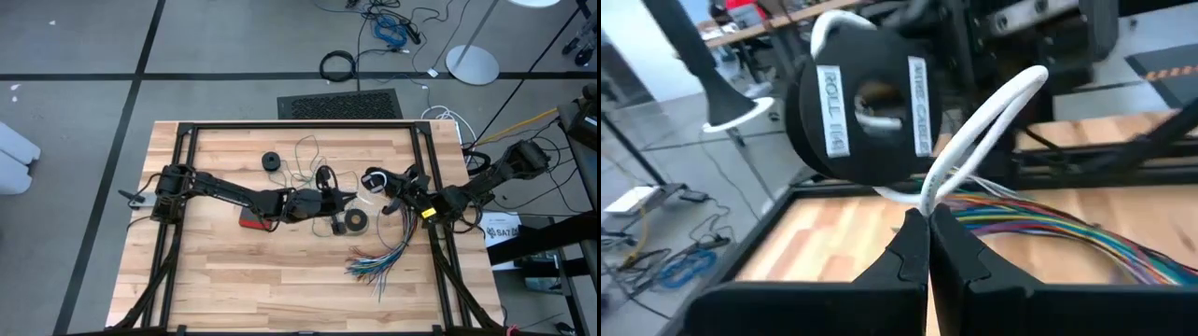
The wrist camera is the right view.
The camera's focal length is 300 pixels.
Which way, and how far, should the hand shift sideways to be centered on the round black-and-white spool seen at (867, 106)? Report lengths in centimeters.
My estimate is 2.6 cm to the left.

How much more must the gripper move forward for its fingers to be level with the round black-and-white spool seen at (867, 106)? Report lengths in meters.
The round black-and-white spool seen at (867, 106) is 0.042 m ahead.

